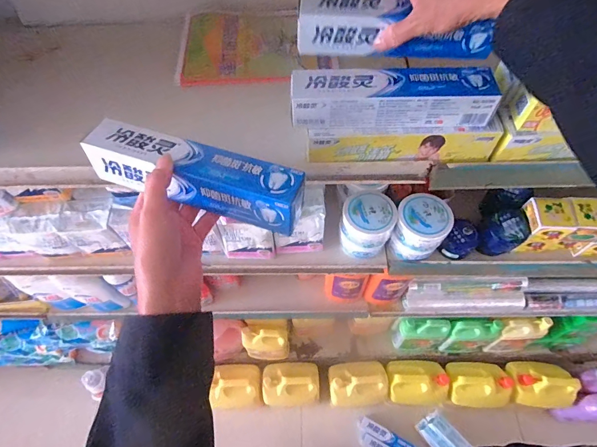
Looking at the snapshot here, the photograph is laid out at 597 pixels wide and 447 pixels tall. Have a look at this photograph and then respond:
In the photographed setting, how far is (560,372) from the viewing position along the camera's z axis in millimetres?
1150

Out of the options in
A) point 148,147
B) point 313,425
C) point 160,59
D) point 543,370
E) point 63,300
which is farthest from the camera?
point 313,425

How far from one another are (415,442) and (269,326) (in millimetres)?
682

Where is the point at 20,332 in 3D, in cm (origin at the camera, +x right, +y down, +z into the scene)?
(-94.2, 37.0, 119.5)

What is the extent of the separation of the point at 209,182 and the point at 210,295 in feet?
2.200

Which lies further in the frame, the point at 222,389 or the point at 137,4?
the point at 222,389

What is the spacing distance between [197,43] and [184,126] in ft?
1.139

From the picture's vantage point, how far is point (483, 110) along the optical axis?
1.287 feet

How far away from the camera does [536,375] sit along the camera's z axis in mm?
1123

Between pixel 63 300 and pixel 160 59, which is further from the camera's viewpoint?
pixel 63 300

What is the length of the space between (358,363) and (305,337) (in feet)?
0.717

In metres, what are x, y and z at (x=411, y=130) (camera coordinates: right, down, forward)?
(0.133, -0.109, 0.416)

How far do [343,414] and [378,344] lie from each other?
12.00 inches

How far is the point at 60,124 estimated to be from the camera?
0.737 metres

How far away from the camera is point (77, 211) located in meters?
0.643

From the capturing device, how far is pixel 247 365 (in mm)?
1203

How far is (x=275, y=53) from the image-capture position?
0.573 meters

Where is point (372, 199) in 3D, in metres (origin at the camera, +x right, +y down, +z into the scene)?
(0.135, -0.044, 0.644)

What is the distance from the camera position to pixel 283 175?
335 millimetres

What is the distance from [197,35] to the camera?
0.579m

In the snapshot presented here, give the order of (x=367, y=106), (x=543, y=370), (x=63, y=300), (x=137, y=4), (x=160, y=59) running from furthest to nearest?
(x=543, y=370) > (x=63, y=300) > (x=160, y=59) > (x=137, y=4) > (x=367, y=106)

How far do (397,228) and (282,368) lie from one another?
2.501 feet
